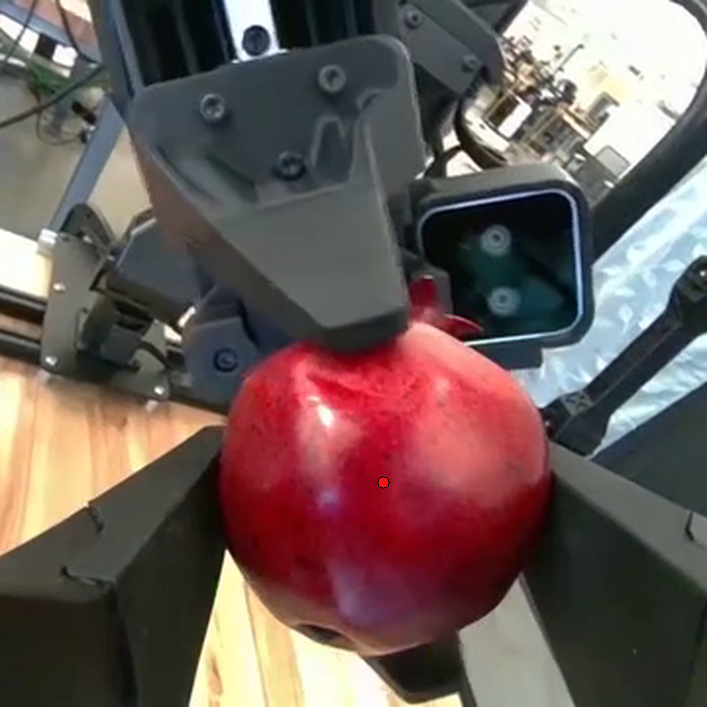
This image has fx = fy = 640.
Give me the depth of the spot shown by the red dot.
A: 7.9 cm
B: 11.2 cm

A

